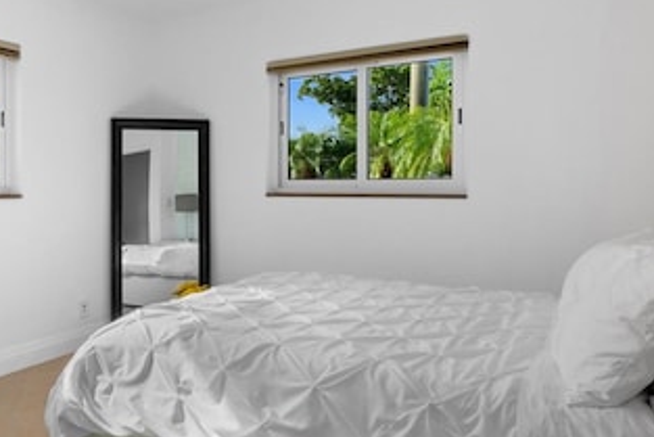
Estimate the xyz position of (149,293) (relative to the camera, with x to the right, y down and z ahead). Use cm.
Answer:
(-127, 53, 404)

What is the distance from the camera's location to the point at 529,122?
3.33m

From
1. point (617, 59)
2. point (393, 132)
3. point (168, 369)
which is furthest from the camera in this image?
point (393, 132)

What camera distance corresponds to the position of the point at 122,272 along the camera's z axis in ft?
13.1

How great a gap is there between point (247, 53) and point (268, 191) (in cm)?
97

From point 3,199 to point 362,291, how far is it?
212 centimetres

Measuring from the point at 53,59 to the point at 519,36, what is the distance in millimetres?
2732

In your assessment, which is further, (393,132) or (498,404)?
(393,132)

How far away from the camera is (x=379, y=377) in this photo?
68.9 inches

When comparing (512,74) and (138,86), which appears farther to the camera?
(138,86)

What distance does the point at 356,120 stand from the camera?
3889 millimetres

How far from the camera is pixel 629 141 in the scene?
3.16m

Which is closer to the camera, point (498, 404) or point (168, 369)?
point (498, 404)

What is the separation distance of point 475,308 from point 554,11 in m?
1.66

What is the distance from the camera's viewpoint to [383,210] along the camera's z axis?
368cm

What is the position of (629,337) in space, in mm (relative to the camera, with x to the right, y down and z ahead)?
(654, 260, 1500)

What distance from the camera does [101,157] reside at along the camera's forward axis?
152 inches

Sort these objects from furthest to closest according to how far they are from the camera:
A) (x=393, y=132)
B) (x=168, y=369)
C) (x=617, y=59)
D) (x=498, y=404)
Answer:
1. (x=393, y=132)
2. (x=617, y=59)
3. (x=168, y=369)
4. (x=498, y=404)

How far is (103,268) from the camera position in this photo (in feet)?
13.0

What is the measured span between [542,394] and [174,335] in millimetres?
1094

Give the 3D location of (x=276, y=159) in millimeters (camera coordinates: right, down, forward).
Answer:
(-370, -410, 4045)

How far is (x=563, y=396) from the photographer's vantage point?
163cm

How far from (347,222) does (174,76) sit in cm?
171
